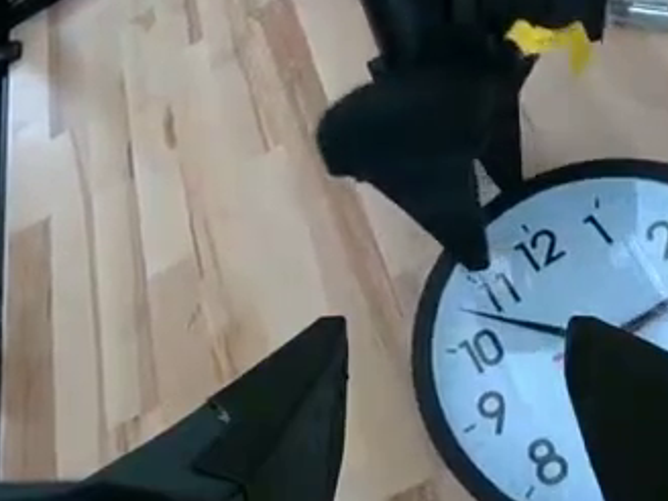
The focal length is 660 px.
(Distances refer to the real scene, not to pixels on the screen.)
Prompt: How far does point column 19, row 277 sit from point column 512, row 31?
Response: 18.5 inches

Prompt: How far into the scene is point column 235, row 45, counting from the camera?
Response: 23.5 inches

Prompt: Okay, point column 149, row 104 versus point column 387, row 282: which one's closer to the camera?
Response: point column 387, row 282

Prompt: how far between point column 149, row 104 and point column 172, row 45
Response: 2.7 inches

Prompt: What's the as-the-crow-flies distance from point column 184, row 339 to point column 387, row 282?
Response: 6.0 inches

